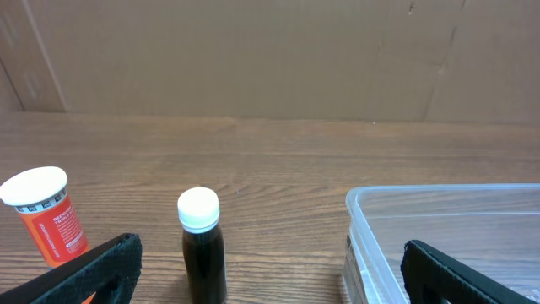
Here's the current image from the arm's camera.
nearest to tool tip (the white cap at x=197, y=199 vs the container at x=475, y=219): the white cap
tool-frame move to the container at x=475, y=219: right by 7.8 inches, down by 4.0 inches and forward by 5.4 inches
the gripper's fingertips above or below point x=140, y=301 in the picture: above
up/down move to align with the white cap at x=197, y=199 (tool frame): down by 1.9 inches
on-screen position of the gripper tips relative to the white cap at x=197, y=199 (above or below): below
